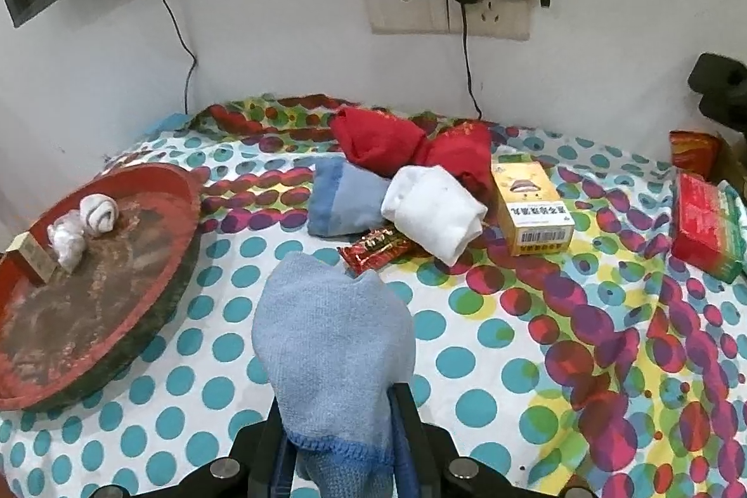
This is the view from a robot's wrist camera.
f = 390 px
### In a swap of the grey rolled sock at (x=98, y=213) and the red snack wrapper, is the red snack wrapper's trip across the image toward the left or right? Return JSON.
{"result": "left"}

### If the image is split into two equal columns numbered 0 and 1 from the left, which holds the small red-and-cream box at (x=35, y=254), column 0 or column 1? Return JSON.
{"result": "column 0"}

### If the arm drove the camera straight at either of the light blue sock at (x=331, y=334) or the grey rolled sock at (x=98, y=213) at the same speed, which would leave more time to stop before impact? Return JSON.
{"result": "the grey rolled sock"}

